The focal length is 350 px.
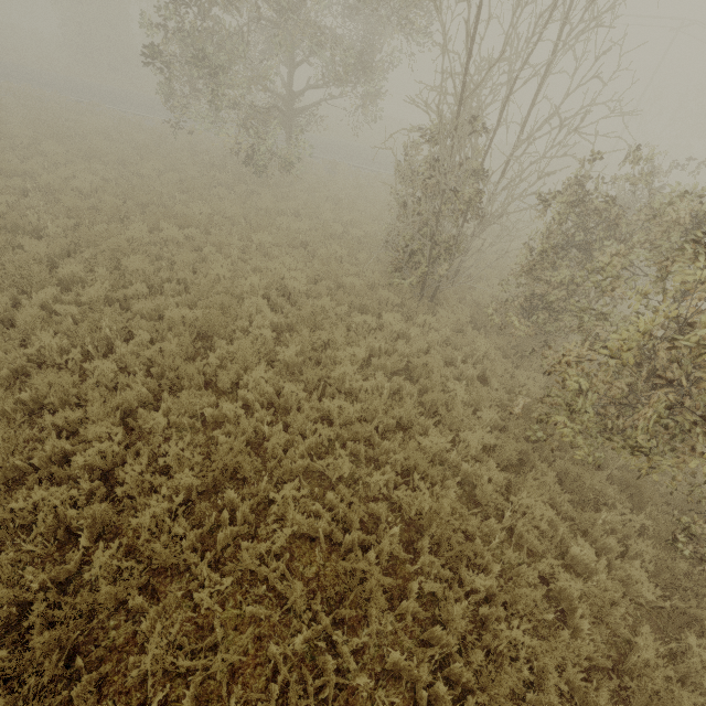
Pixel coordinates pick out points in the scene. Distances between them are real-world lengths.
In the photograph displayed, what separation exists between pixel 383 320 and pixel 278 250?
171 inches

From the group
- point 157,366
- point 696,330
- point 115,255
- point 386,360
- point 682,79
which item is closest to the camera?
point 696,330

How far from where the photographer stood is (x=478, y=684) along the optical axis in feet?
12.5

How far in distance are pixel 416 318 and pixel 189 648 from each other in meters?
7.75

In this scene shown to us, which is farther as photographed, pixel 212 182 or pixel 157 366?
pixel 212 182

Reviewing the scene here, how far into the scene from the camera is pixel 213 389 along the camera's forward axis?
638 cm

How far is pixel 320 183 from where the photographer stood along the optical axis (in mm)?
16016

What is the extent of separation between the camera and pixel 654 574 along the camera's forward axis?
5164 millimetres

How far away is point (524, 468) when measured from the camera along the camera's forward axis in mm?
6336

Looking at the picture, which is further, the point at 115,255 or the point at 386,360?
the point at 115,255

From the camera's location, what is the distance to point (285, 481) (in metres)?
5.30

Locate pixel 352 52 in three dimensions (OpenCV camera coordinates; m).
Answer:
(-0.02, -10.76, 12.63)

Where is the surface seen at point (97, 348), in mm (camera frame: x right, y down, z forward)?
(-4714, -92, 6516)

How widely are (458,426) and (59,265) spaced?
9427 mm

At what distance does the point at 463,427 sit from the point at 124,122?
22.2 metres

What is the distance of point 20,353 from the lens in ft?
19.1

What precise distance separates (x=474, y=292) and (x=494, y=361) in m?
3.28

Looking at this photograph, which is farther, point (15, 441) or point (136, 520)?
point (15, 441)

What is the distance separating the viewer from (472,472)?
585cm

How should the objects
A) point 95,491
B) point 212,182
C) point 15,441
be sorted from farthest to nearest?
point 212,182 → point 15,441 → point 95,491

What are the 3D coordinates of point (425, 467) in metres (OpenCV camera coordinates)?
(1.11, 1.75, 5.41)

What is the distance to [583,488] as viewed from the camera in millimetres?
5996
